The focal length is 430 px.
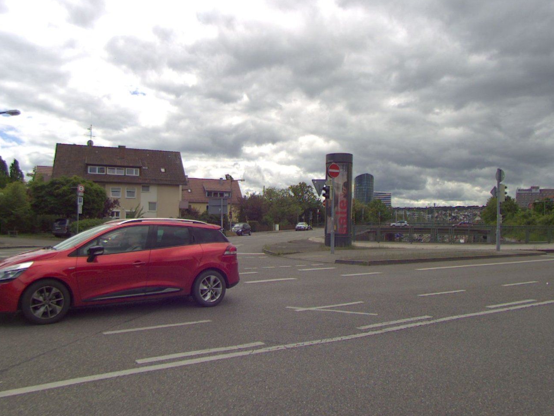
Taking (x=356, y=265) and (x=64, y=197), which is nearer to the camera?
(x=356, y=265)

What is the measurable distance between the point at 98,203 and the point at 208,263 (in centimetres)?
3196

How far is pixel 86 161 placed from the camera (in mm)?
50784

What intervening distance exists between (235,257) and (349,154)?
16.6 m

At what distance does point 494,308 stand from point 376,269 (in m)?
5.93

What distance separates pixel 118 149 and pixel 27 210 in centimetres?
1876

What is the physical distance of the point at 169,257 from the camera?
6829 millimetres

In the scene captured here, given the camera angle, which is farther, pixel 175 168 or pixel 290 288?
pixel 175 168

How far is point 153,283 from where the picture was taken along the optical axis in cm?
664

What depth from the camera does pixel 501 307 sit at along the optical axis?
724 centimetres

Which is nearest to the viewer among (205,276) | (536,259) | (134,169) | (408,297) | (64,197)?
(205,276)

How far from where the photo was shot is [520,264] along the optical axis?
50.2 feet

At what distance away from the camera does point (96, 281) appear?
242 inches

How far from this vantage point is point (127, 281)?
638 cm

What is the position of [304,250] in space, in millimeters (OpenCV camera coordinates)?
(1228, 1875, 19900)

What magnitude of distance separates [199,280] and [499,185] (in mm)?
19257

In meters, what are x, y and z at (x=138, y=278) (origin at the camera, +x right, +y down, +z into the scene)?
(-2.19, 1.08, 6.58)

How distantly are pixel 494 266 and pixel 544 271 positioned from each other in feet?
5.18

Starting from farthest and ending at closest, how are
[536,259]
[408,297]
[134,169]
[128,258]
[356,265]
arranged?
1. [134,169]
2. [536,259]
3. [356,265]
4. [408,297]
5. [128,258]

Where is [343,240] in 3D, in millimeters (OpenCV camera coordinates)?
(3436, 1613, 22634)

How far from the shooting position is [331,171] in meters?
19.0

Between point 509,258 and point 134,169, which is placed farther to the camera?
point 134,169

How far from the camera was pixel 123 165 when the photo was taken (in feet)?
173
